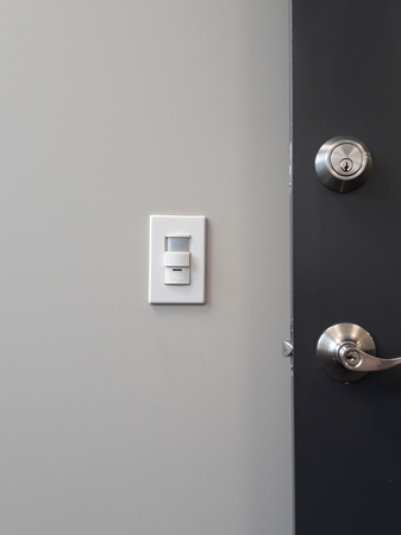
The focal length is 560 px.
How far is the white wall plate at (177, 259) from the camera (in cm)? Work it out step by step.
Endpoints: (177, 215), (176, 304)
Real size ≈ 11.8 cm
Apparent size = √((177 − 176)² + (304 − 215)²) = 89 px
Depth = focal length × real size / apparent size = 560 × 11.8 / 89 = 74.2 cm
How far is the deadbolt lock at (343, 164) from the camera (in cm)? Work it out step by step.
Endpoints: (314, 164), (372, 164)
Real size ≈ 6.4 cm
Apparent size = 372 − 314 = 58 px
Depth = focal length × real size / apparent size = 560 × 6.4 / 58 = 61.8 cm
